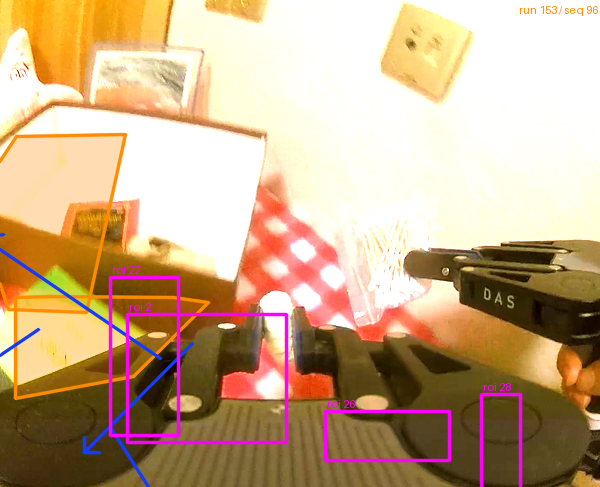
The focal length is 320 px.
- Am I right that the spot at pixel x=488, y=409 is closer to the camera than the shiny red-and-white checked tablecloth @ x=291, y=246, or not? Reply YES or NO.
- YES
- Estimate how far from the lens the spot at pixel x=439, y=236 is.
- Approx. 339 millimeters
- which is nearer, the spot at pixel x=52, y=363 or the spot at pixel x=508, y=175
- The spot at pixel x=52, y=363
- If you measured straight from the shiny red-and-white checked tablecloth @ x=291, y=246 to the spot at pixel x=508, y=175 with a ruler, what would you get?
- Approx. 283 millimeters
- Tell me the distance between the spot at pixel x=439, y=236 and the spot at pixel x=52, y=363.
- Approx. 382 millimeters
